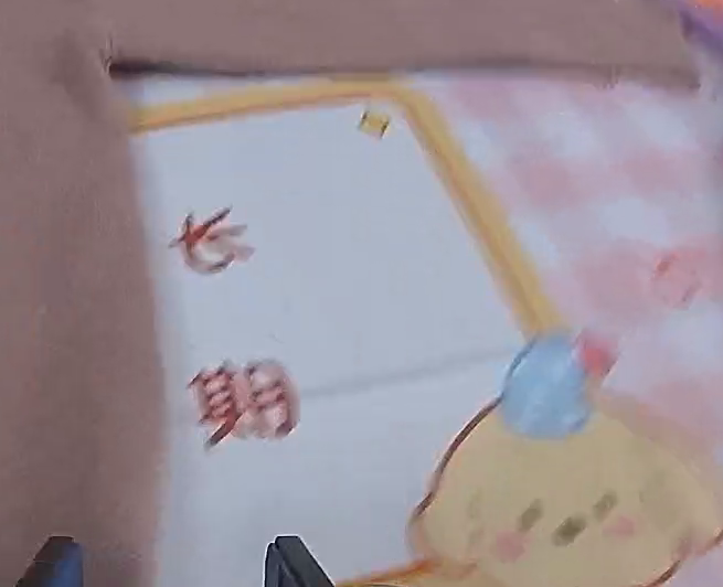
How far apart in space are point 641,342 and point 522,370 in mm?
49

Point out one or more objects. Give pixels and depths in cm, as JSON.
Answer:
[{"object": "cartoon puppy", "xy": [571, 495], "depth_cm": 23.4}]

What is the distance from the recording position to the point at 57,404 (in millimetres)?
223

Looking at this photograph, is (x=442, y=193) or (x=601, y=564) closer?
(x=601, y=564)

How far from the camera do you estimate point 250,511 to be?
0.711ft

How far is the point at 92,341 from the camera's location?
23.8cm

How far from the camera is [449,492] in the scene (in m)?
0.229

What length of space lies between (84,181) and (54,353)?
0.241 feet

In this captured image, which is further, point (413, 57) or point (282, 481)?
point (413, 57)

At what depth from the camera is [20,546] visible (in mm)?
193

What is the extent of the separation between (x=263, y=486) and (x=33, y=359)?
78 millimetres

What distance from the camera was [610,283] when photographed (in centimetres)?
29.0

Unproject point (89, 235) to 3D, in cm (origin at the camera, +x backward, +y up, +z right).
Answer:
(-26.4, 2.0, -9.0)

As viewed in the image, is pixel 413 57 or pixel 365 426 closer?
pixel 365 426

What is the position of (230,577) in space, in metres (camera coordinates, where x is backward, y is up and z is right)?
(-0.204, -0.074, -0.033)

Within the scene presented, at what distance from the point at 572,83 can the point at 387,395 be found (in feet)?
0.645

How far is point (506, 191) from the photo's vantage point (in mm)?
312

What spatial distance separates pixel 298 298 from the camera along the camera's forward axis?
0.266 m
